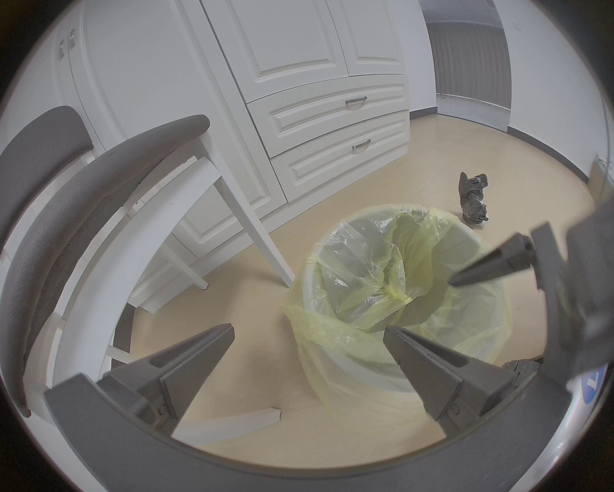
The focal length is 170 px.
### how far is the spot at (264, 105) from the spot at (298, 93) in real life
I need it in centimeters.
roughly 12 cm

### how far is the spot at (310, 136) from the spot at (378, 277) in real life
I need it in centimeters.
roughly 52 cm

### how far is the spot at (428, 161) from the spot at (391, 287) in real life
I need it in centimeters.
roughly 88 cm

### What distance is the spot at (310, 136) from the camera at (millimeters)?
Roughly 509 mm from the viewpoint.

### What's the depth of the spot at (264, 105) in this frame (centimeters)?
39 cm, roughly.

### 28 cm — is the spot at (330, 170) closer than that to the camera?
No

